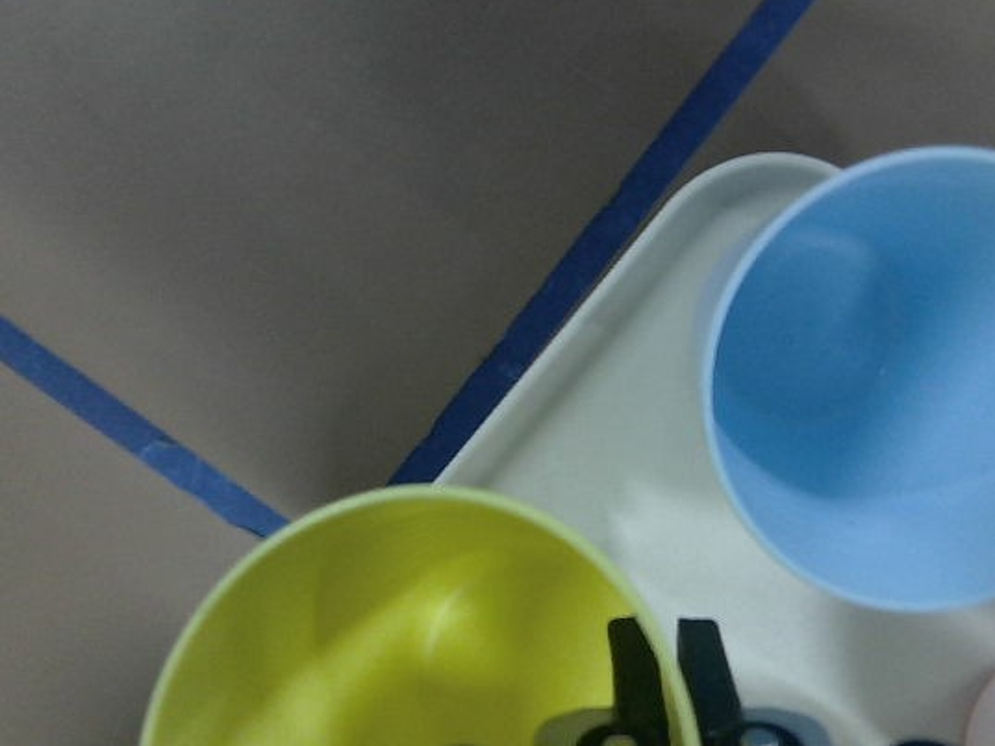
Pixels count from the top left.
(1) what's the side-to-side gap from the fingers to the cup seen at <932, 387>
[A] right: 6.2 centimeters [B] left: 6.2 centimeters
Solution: A
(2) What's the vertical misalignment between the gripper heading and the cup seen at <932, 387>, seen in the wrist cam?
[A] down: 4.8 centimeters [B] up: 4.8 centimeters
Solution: B
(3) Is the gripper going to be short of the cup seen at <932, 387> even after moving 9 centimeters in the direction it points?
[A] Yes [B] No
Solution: B
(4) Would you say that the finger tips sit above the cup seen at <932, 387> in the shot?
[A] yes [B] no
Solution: B
